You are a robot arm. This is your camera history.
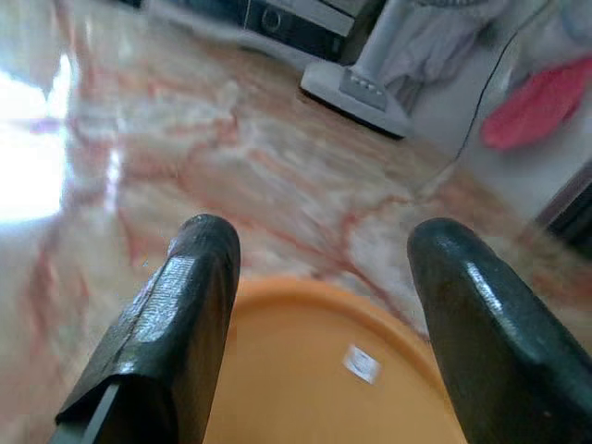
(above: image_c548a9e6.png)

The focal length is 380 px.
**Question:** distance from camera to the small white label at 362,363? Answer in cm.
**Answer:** 14.9 centimeters

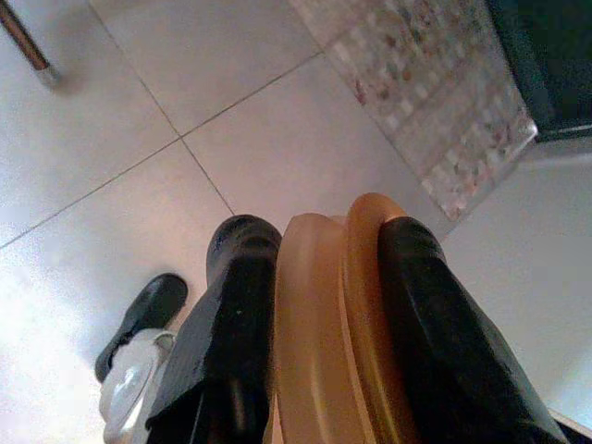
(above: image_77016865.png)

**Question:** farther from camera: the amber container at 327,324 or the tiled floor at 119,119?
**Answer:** The tiled floor

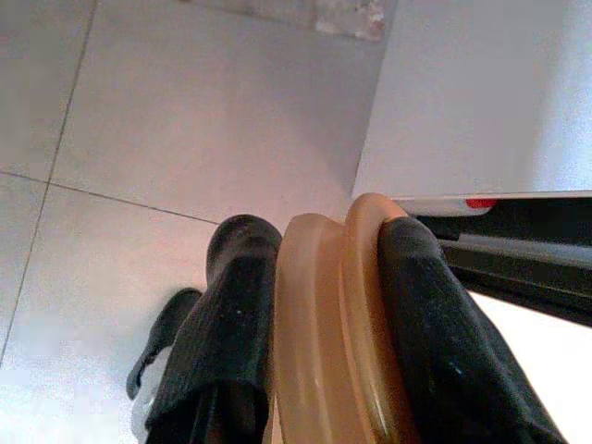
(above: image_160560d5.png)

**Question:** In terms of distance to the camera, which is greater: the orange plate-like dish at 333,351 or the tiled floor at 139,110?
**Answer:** The tiled floor

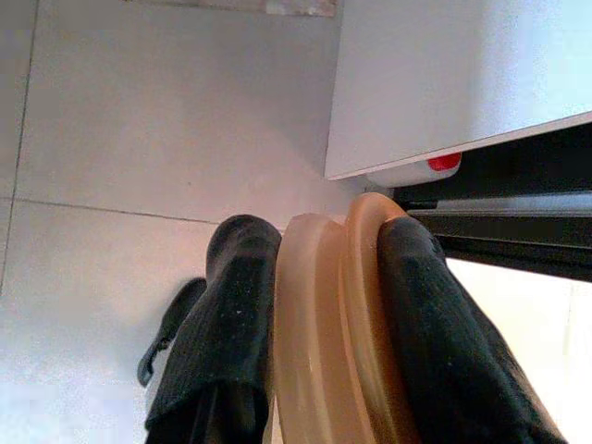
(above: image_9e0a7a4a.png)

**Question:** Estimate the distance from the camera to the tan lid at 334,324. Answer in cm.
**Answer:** 7.0 centimeters

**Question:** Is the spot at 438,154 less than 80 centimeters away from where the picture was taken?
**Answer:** Yes

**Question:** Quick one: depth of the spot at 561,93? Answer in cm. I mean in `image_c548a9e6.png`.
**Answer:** 72.0 centimeters

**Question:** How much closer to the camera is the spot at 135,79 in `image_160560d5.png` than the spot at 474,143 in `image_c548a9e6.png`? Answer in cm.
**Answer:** 25.6 centimeters

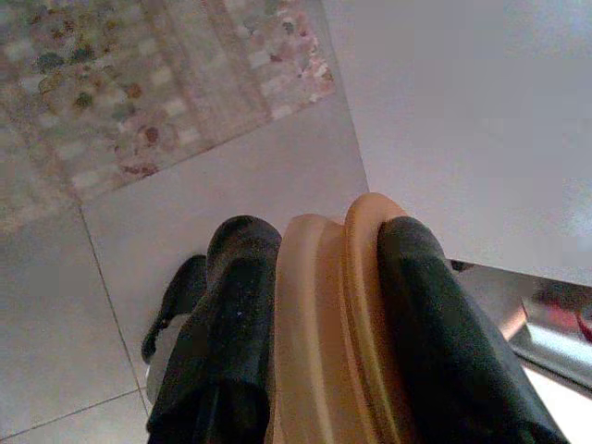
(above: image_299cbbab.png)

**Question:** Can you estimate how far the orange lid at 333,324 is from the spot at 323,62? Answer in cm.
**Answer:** 66.5 centimeters

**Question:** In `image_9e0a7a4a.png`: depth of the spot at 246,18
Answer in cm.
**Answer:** 63.3 centimeters

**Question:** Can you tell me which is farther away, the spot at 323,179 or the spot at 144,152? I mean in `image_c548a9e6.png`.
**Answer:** The spot at 323,179

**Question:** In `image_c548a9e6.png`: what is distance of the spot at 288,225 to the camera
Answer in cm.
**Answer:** 29.7 centimeters

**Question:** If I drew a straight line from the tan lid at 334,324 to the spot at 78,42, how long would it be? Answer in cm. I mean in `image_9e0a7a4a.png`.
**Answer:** 69.8 centimeters

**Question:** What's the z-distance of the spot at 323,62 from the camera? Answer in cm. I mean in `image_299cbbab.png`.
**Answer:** 65.8 centimeters

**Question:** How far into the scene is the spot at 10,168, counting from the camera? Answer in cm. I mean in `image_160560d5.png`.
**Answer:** 55.8 centimeters

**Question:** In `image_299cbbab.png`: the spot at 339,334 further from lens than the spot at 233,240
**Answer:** No

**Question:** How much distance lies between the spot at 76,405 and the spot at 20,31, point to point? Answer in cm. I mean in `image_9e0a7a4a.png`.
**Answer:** 58.9 centimeters

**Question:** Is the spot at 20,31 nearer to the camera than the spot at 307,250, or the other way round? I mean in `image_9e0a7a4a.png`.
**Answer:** The spot at 307,250

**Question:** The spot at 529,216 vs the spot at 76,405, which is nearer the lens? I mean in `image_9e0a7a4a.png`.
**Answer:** The spot at 529,216

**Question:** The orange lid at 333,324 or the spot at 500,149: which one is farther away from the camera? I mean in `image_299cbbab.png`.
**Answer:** The spot at 500,149

